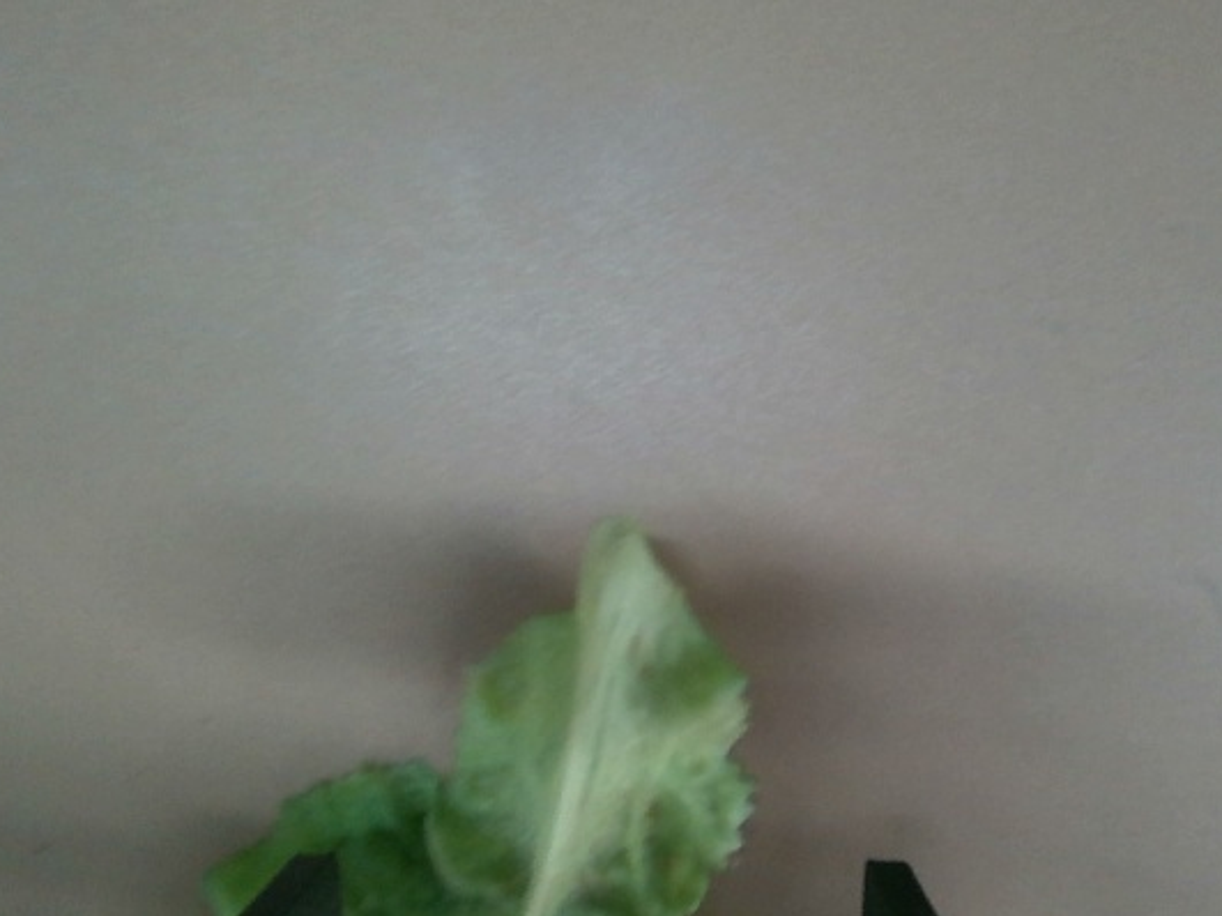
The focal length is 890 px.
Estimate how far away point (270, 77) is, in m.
0.169
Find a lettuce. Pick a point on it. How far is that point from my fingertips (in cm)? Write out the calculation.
Where the fingertips would meet: at (609, 880), depth: about 16.4 cm
Lettuce: at (521, 887), depth: about 16.8 cm
Forward = object depth - fingertip depth = 16.8 - 16.4 = 0.4 cm
Right of the fingertips: about -1.7 cm
Down from the fingertips: about 0.3 cm
Total distance = sqrt(forward^2 + right^2 + down^2) = sqrt(0.4^2 + (-1.7)^2 + 0.3^2) = 1.8 cm
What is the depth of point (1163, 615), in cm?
18.2
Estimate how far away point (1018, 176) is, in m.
0.173
